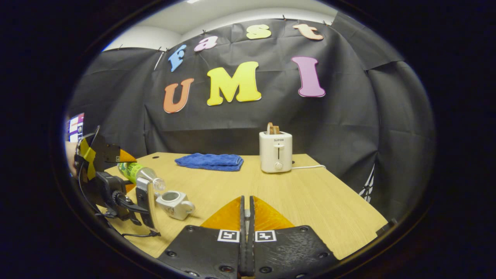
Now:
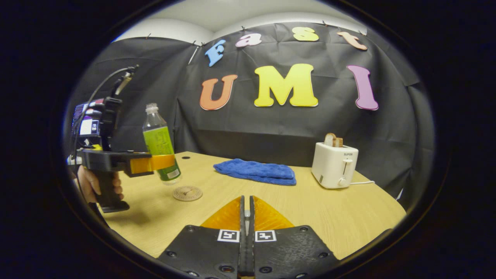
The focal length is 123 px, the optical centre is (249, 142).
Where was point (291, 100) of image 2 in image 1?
[238, 97]
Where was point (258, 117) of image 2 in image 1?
[211, 115]
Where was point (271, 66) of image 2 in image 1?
[221, 67]
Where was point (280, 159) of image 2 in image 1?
[232, 150]
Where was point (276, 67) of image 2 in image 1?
[225, 68]
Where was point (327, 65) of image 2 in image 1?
[273, 60]
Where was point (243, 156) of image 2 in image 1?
[202, 151]
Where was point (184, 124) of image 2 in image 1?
[152, 128]
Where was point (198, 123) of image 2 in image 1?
[164, 125]
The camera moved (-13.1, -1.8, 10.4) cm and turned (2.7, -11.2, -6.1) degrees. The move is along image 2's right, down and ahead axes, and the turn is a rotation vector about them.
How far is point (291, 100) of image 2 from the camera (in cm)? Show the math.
Match in image 1: (238, 97)
Lens distortion: too large to triangulate
Depth by eye ≈ 60.7 cm
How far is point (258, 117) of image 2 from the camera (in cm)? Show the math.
Match in image 1: (211, 115)
Lens distortion: too large to triangulate
Depth by eye ≈ 68.9 cm
